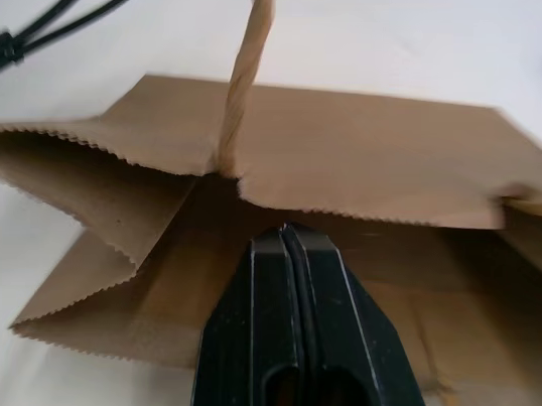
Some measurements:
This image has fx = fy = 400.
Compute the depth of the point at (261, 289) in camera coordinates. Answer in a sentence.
I'd estimate 65 millimetres.
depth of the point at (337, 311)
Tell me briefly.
62 millimetres from the camera.
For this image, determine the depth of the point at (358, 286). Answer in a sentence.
It's 68 millimetres away.
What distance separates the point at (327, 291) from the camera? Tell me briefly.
About 65 millimetres from the camera.
